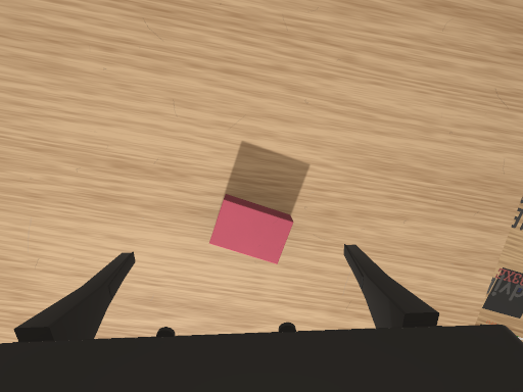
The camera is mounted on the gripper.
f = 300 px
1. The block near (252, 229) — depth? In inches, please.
Close to 8.6 in.
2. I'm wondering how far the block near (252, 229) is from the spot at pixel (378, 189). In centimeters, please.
Somewhere around 10.3 cm.
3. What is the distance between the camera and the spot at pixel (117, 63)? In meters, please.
The depth is 0.207 m.
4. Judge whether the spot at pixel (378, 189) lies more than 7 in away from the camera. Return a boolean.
true
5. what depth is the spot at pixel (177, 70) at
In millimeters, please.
210 mm or so.
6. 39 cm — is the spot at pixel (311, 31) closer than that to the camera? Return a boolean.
true
